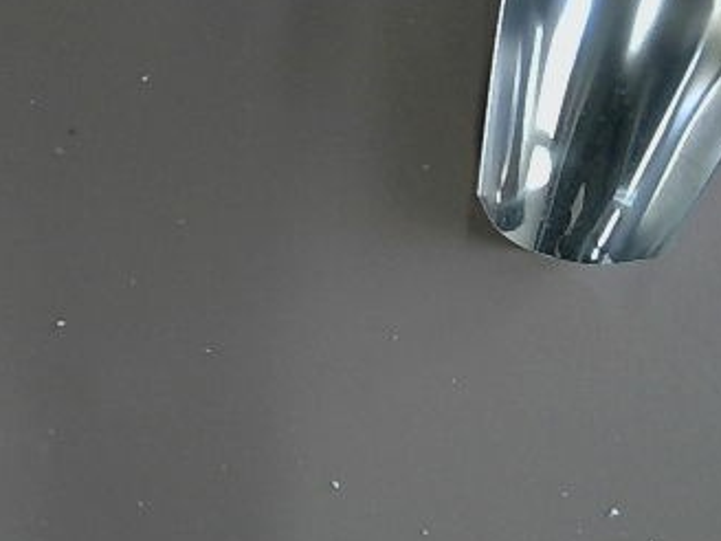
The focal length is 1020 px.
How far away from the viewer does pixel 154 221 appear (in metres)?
0.377

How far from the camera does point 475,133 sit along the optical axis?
0.376 metres

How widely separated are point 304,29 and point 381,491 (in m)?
0.174

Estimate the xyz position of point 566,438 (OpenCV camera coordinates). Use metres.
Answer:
(0.076, 0.062, 0.381)

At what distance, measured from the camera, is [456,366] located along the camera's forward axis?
1.245 ft

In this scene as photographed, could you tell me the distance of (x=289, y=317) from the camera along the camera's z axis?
37.9 cm

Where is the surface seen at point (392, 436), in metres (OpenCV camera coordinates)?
(0.012, 0.061, 0.381)

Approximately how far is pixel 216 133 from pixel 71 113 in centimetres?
5.5

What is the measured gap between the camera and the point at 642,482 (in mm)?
382

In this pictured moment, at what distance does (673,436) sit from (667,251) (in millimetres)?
68

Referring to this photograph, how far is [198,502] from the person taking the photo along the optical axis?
1.254ft

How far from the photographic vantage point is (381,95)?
375 mm

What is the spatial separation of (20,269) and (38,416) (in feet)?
0.181

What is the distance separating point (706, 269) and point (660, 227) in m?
0.037

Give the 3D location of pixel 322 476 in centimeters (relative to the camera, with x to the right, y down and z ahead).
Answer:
(-1.4, 7.6, 38.2)

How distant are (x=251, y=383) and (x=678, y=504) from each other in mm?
164

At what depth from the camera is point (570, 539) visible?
383 millimetres

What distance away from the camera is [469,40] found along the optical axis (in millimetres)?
374
